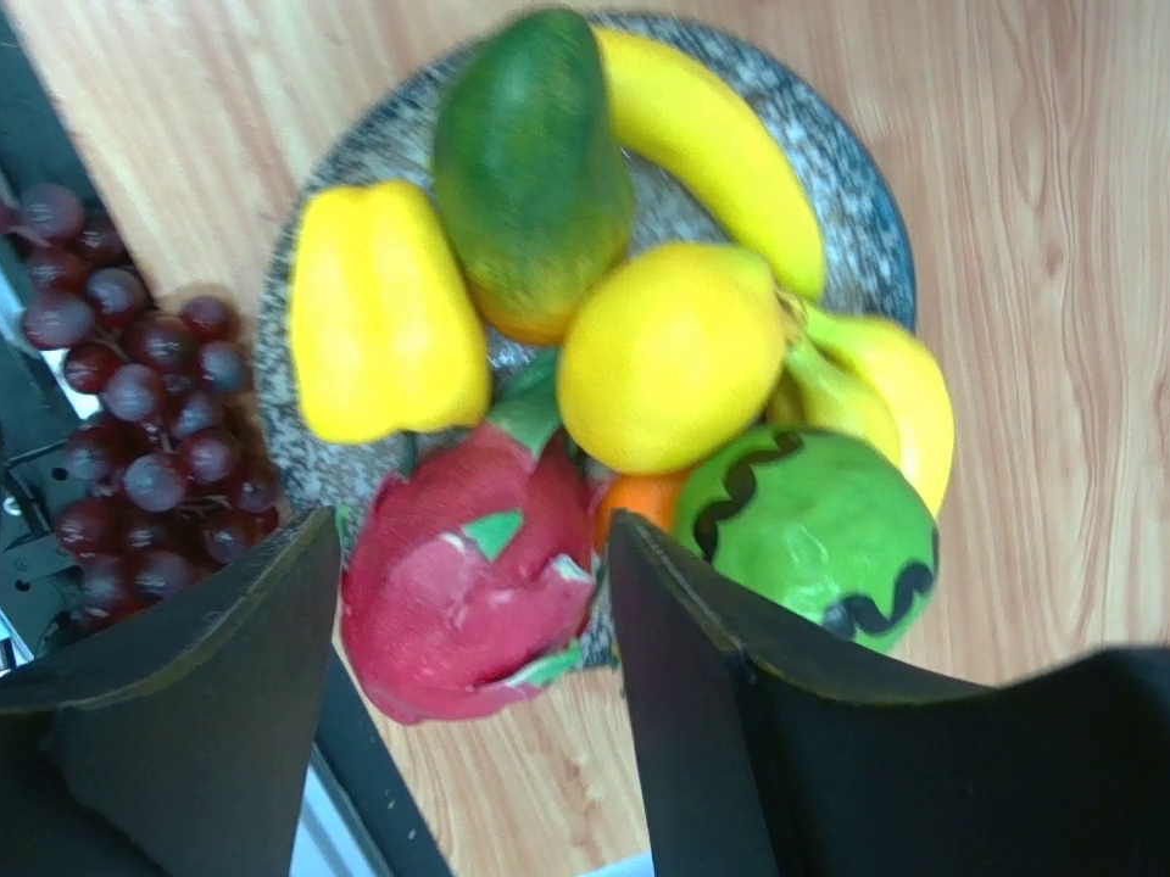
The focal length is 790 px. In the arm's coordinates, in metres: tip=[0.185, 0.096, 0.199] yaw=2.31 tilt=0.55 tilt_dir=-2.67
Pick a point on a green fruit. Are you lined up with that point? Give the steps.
Green fruit: at (802, 513)
Where the gripper would land: (422, 374)
Gap right in the image ≈ 0.101 m
Gap up in the image ≈ -0.030 m
Image right, in the arm's axes = (cos(yaw), sin(yaw)) = (cos(2.31), sin(2.31)) = (-0.674, 0.739)
Image up, in the arm's axes = (-sin(yaw), cos(yaw)) = (-0.739, -0.674)
Move = gap right * image right + gap up * image up = 0.101 * (-0.674, 0.739) + (-0.030) * (-0.739, -0.674) = (-0.046, 0.095) m
Goal = tip + move = (0.185, 0.096) + (-0.046, 0.095) = (0.139, 0.191) m
Length of the move = sqrt((-0.046)^2 + 0.095^2) = 0.106 m
Lined up (within 0.02 m)? 0.106 >= 0.02, so no
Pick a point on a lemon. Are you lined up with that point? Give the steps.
Lemon: at (677, 336)
Where the gripper would land: (422, 374)
Gap right in the image ≈ 0.073 m
Gap up in the image ≈ 0.015 m
Image right, in the arm's axes = (cos(yaw), sin(yaw)) = (cos(2.31), sin(2.31)) = (-0.674, 0.739)
Image up, in the arm's axes = (-sin(yaw), cos(yaw)) = (-0.739, -0.674)
Move = gap right * image right + gap up * image up = 0.073 * (-0.674, 0.739) + 0.015 * (-0.739, -0.674) = (-0.060, 0.044) m
Goal = tip + move = (0.185, 0.096) + (-0.060, 0.044) = (0.125, 0.140) m
Length of the move = sqrt((-0.060)^2 + 0.044^2) = 0.074 m
Lined up (within 0.02 m)? 0.074 >= 0.02, so no
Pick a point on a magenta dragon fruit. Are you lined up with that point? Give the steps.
Magenta dragon fruit: at (471, 562)
Where the gripper would land: (422, 374)
Gap right in the image ≈ 0.013 m
Gap up in the image ≈ -0.062 m
Image right, in the arm's axes = (cos(yaw), sin(yaw)) = (cos(2.31), sin(2.31)) = (-0.674, 0.739)
Image up, in the arm's axes = (-sin(yaw), cos(yaw)) = (-0.739, -0.674)
Move = gap right * image right + gap up * image up = 0.013 * (-0.674, 0.739) + (-0.062) * (-0.739, -0.674) = (0.037, 0.051) m
Goal = tip + move = (0.185, 0.096) + (0.037, 0.051) = (0.222, 0.147) m
Length of the move = sqrt(0.037^2 + 0.051^2) = 0.063 m
Lined up (within 0.02 m)? 0.063 >= 0.02, so no
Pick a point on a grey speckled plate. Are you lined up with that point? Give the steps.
Grey speckled plate: at (330, 473)
Where the gripper would land: (422, 374)
Gap right in the image ≈ -0.034 m
Gap up in the image ≈ -0.060 m
Image right, in the arm's axes = (cos(yaw), sin(yaw)) = (cos(2.31), sin(2.31)) = (-0.674, 0.739)
Image up, in the arm's axes = (-sin(yaw), cos(yaw)) = (-0.739, -0.674)
Move = gap right * image right + gap up * image up = -0.034 * (-0.674, 0.739) + (-0.060) * (-0.739, -0.674) = (0.067, 0.015) m
Goal = tip + move = (0.185, 0.096) + (0.067, 0.015) = (0.252, 0.111) m
Length of the move = sqrt(0.067^2 + 0.015^2) = 0.069 m
Lined up (within 0.02 m)? 0.069 >= 0.02, so no
